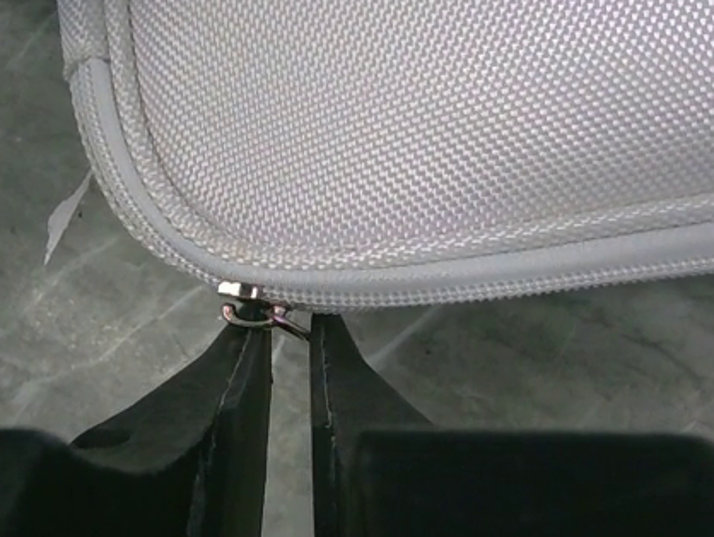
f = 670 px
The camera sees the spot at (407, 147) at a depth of 12.1 centimeters.
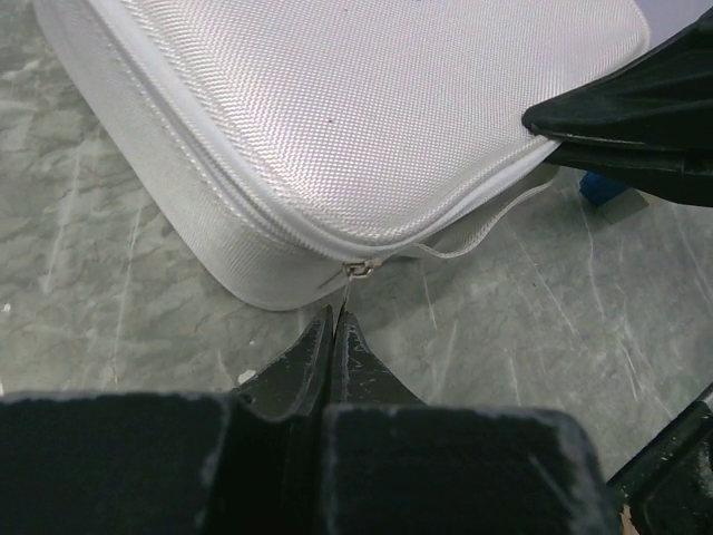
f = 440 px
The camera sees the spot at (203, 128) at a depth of 12.3 centimeters.
